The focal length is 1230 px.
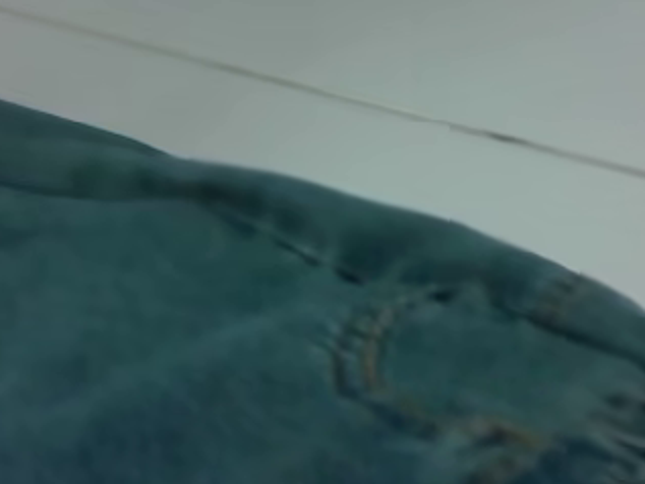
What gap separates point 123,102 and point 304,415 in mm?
253

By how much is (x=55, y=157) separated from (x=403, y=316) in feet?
0.519

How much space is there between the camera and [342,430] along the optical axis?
0.942 ft

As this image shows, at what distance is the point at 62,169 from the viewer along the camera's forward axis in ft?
1.374

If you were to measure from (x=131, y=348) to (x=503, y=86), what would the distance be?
0.243m

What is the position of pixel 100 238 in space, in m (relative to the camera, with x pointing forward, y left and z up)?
(0.381, 0.068, 0.001)

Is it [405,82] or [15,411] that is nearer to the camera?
[15,411]

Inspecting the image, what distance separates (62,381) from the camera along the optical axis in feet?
1.054

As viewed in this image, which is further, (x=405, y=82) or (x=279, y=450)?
(x=405, y=82)

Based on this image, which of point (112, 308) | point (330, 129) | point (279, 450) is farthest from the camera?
point (330, 129)

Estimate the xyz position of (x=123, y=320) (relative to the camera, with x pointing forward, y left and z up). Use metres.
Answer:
(0.344, 0.056, -0.022)

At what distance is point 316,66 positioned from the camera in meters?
0.538

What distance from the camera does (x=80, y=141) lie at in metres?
0.429

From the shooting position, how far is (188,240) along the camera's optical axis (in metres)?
0.378

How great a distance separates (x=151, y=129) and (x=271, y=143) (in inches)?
2.01

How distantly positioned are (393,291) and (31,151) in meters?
0.160

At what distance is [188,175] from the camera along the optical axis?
400mm

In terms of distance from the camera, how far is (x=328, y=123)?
1.607 ft

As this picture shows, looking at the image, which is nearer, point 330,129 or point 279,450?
point 279,450

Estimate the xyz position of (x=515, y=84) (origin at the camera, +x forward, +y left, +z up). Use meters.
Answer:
(0.518, -0.082, 0.067)

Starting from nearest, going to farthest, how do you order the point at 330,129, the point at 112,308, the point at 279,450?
the point at 279,450
the point at 112,308
the point at 330,129

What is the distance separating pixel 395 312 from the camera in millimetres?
325

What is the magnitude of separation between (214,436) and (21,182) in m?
0.166
